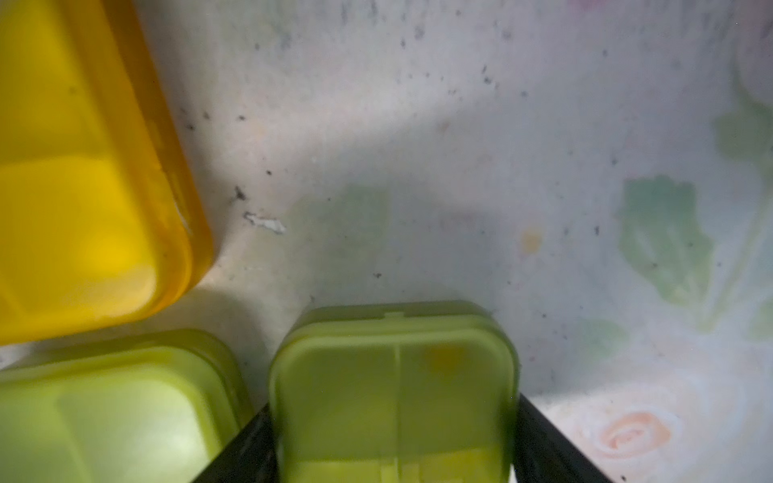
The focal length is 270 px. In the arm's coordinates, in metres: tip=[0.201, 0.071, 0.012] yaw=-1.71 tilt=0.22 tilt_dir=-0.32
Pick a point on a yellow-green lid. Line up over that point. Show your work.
Yellow-green lid: at (420, 416)
Where the gripper would land: (391, 404)
Offset right in the image ~ 0.006 m
Offset up in the image ~ 0.014 m (measured in the arm's xy plane; from this camera angle, the point appears below the landing spot)
Image right, in the arm's axes = (cos(yaw), sin(yaw)) = (cos(-1.71), sin(-1.71)) = (-0.139, -0.990)
Image up, in the arm's axes = (-sin(yaw), cos(yaw)) = (0.990, -0.139)
Move = offset right * image right + offset up * image up = 0.006 * (-0.139, -0.990) + 0.014 * (0.990, -0.139) = (0.013, -0.008) m
Goal = tip + move = (0.201, 0.071) + (0.013, -0.008) = (0.214, 0.063) m
Length of the move = sqrt(0.013**2 + (-0.008)**2) = 0.015 m
Lined up before the move (within 0.02 m)? 0.015 < 0.02, so yes
